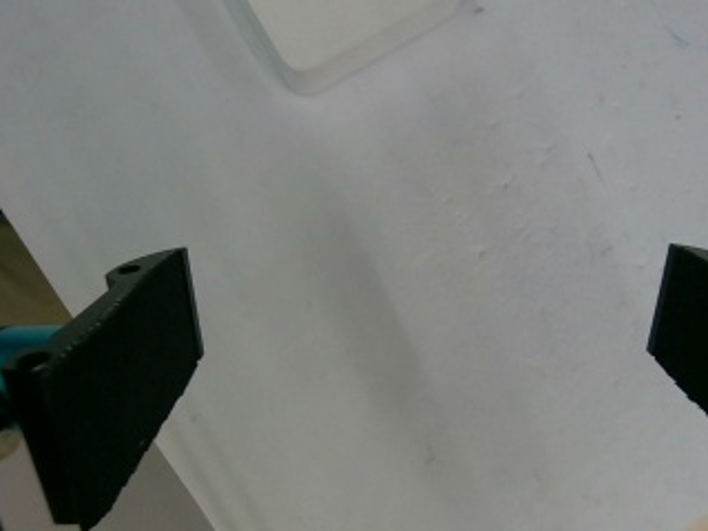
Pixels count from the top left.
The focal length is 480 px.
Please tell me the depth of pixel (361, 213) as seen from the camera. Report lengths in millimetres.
214
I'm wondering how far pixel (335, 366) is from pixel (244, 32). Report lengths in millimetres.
151
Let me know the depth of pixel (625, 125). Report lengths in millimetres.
219
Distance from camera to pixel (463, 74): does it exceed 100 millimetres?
Yes
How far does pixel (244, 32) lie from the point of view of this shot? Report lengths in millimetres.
210
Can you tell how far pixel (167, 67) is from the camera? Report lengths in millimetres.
209
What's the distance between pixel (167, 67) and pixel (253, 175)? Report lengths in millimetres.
59
